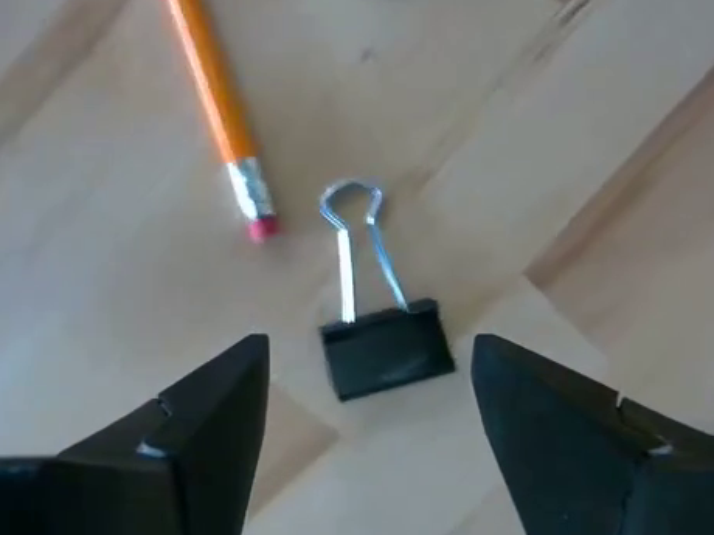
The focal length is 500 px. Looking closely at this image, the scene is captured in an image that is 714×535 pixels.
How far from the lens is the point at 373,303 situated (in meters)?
0.15

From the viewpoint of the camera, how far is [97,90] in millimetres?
122

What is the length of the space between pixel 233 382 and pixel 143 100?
0.08 meters

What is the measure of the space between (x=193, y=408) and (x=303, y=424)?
8.7 centimetres

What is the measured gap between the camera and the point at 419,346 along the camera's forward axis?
0.461ft

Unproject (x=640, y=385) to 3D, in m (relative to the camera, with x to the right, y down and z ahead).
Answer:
(0.095, 0.040, 0.172)

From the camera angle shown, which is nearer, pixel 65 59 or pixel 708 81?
pixel 65 59

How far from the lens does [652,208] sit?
15.8cm

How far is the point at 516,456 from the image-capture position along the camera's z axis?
0.09 meters

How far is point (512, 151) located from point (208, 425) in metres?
0.12

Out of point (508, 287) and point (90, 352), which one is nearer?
point (90, 352)

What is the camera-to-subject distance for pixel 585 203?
0.15 meters

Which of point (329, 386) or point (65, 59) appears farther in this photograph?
point (329, 386)

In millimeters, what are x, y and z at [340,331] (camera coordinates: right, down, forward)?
(-5, 18, 139)

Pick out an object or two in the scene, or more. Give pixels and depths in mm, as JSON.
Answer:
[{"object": "small black binder clip", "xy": [387, 349], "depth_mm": 140}, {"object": "orange pencil", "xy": [214, 106], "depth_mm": 124}]

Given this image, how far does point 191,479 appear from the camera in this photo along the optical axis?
5.9 cm

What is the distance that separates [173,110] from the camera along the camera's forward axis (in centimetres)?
12.6

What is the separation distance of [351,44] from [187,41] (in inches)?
1.63
